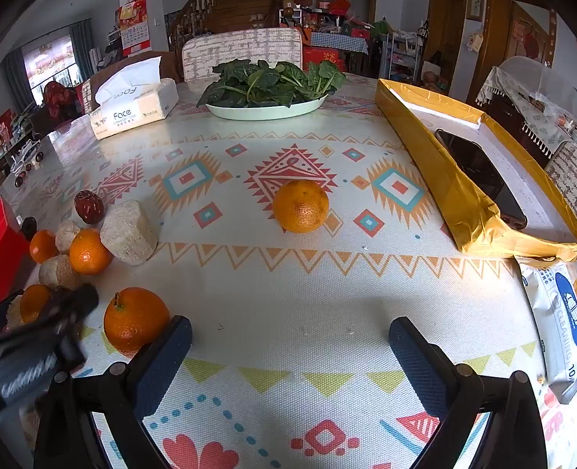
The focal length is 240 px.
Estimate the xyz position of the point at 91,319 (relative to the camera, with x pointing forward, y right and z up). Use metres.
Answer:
(0.108, -0.129, -0.053)

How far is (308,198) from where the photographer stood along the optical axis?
131mm

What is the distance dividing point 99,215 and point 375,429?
245 millimetres

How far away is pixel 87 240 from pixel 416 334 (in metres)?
0.197

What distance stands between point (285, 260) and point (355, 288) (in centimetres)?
4.3

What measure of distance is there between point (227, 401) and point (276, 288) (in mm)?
66

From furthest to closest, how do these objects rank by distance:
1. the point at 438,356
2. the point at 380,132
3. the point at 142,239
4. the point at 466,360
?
the point at 380,132, the point at 142,239, the point at 466,360, the point at 438,356

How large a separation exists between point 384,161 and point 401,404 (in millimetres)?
202

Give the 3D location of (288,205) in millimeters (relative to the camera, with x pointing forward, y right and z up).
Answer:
(132, 0, 16)

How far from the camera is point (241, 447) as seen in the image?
2.87 inches

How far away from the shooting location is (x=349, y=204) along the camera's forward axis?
0.555ft

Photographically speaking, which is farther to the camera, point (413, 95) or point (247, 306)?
point (413, 95)

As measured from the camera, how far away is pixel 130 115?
0.272 meters

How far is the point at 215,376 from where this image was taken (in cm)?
9.6

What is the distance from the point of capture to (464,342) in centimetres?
9.9

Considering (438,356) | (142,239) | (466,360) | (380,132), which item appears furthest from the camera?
(380,132)

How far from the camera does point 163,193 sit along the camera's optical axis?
0.596 feet

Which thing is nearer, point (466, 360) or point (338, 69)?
point (466, 360)

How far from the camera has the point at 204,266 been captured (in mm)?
136

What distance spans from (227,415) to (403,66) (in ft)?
13.233

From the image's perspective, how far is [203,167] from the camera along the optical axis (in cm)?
20.3

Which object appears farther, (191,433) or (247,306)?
(247,306)

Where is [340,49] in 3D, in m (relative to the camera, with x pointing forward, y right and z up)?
(1.946, 0.551, 2.009)
